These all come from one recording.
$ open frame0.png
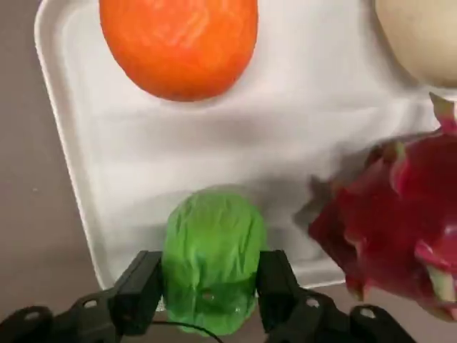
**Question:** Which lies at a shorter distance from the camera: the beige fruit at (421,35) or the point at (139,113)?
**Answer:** The beige fruit at (421,35)

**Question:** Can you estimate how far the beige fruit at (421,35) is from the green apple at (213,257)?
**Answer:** 157 mm

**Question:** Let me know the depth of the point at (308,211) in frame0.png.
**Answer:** 208 mm

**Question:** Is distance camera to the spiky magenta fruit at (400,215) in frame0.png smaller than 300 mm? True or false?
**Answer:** True

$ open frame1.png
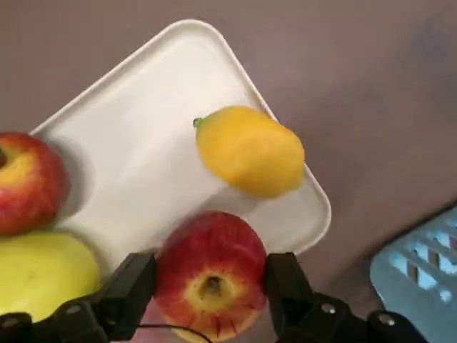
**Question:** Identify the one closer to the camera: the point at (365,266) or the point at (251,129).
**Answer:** The point at (251,129)

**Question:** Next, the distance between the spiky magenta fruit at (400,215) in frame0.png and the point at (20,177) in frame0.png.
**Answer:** 233 mm

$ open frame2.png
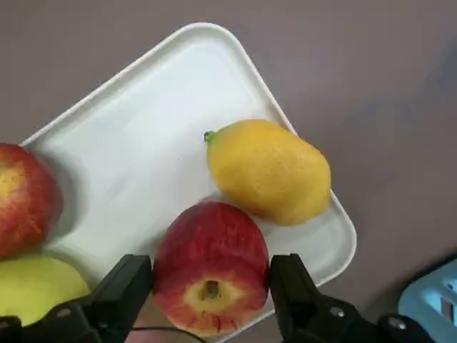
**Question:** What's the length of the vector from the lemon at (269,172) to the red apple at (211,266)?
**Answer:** 62 mm

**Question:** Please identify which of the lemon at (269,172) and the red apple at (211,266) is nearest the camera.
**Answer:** The red apple

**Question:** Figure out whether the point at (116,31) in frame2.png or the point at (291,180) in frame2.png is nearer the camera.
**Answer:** The point at (291,180) in frame2.png

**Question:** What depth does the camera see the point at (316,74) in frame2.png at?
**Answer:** 212 mm

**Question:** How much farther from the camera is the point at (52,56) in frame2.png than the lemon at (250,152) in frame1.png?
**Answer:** 28 mm

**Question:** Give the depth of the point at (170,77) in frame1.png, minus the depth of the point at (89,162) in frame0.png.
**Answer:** 49 mm

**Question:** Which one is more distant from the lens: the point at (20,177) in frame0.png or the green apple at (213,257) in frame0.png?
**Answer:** The point at (20,177) in frame0.png

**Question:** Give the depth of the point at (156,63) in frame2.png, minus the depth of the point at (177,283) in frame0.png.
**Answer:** 84 mm

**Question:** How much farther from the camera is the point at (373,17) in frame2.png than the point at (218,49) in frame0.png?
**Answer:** 93 mm

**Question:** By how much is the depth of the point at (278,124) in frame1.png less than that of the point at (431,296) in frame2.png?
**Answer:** 34 mm

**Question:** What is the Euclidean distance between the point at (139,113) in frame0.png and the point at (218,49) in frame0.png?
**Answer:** 88 mm

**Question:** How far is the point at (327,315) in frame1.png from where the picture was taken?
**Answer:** 90 mm

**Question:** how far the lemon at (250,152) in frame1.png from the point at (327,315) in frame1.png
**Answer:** 114 mm

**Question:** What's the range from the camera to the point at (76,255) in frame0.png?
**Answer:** 202 mm

